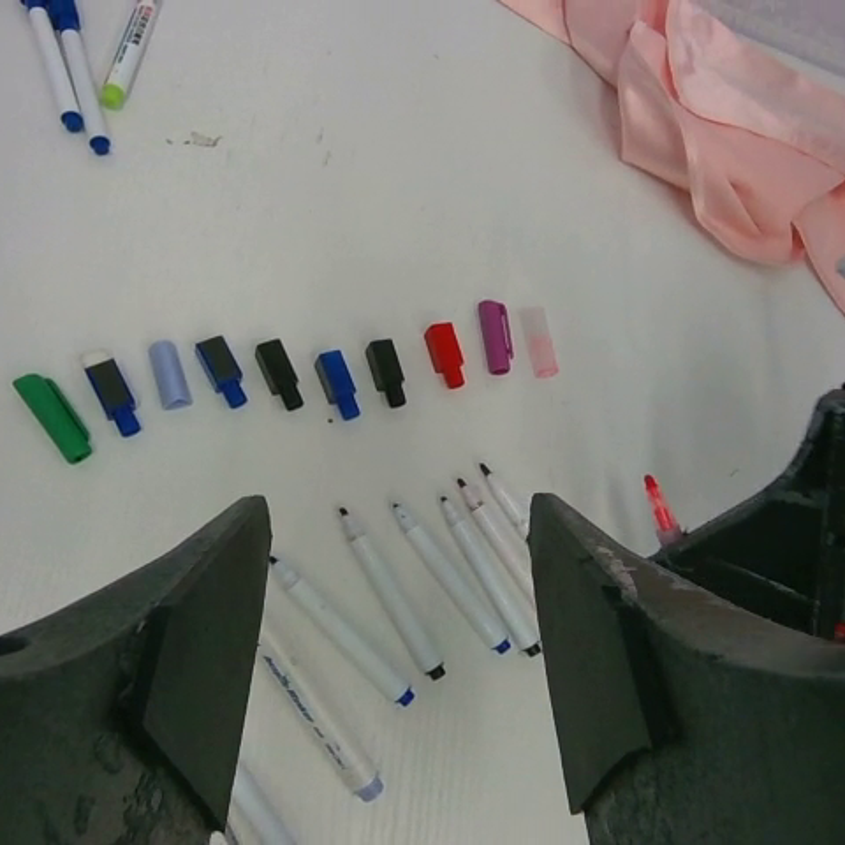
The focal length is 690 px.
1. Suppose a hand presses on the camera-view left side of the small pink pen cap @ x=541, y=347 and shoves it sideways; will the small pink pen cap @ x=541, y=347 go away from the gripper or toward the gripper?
away from the gripper
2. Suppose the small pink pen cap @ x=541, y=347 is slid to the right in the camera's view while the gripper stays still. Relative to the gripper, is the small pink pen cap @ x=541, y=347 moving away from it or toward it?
away from it
